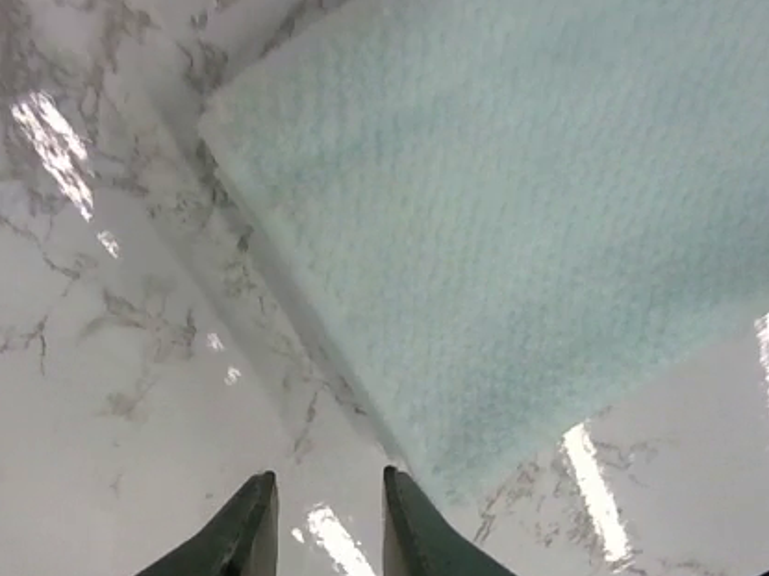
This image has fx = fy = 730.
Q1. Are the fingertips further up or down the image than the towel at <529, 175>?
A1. Down.

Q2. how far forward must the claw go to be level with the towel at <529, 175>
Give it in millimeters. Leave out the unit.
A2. 82

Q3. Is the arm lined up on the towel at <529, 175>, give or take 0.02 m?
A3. No.

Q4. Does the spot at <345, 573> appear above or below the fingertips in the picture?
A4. Below.

